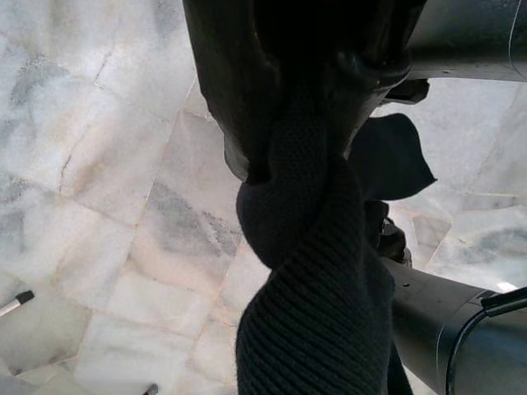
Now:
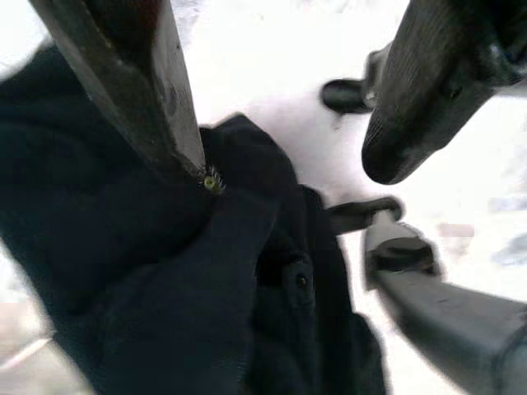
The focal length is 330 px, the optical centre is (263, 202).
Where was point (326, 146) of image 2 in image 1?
hidden
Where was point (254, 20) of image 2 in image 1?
out of view
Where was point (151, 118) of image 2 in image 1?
on the gripper
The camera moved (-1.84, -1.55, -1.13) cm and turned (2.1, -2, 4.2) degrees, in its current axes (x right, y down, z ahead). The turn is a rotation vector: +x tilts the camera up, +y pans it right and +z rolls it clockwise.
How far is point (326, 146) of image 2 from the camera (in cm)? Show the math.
Match in image 1: hidden, so can't triangulate
Estimated depth ~ 68.9 cm
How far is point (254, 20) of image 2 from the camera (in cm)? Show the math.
Match in image 1: out of view, so can't triangulate
Estimated depth ~ 64.0 cm
